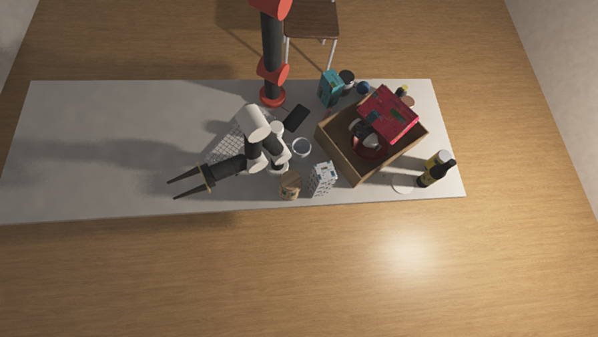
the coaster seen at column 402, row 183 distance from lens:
1.28m
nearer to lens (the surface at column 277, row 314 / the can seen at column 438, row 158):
the can seen at column 438, row 158
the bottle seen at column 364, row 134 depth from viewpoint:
1.23m
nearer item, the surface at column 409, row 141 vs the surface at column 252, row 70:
the surface at column 409, row 141
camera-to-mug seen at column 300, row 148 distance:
1.29m
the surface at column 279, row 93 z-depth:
1.33m
